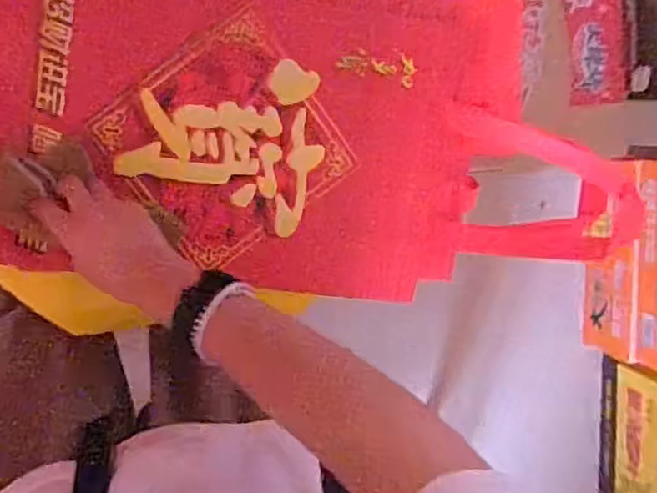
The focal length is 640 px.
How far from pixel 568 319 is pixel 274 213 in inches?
42.98

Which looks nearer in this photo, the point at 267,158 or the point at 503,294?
the point at 267,158

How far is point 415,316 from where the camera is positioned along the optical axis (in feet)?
4.52

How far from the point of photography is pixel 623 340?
4.741ft

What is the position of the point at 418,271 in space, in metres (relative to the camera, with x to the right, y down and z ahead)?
(0.082, 0.021, 0.657)

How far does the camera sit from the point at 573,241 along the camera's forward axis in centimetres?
63.6

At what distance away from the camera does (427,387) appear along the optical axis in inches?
56.45

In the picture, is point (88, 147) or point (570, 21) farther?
point (570, 21)

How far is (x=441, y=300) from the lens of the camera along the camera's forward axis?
1.40m

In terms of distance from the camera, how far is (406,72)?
593 millimetres

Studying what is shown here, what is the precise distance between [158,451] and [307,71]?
13.11 inches

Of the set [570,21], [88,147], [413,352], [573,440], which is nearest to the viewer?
[88,147]

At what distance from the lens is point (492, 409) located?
5.373 ft

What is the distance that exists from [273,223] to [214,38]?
17.9 centimetres

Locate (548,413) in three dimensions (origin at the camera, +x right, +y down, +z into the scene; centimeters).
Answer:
(46.7, 35.5, 158.7)

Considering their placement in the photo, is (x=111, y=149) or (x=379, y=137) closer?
(x=111, y=149)

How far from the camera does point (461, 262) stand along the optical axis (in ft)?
4.56

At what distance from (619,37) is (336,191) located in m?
0.57

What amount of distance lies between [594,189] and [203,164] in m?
0.37

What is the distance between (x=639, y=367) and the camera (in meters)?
1.44

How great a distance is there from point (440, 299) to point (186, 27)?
3.201ft

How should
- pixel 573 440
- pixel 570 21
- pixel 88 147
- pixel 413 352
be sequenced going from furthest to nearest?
pixel 573 440
pixel 413 352
pixel 570 21
pixel 88 147

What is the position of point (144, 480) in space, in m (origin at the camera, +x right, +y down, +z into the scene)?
(-0.127, 0.156, 0.442)
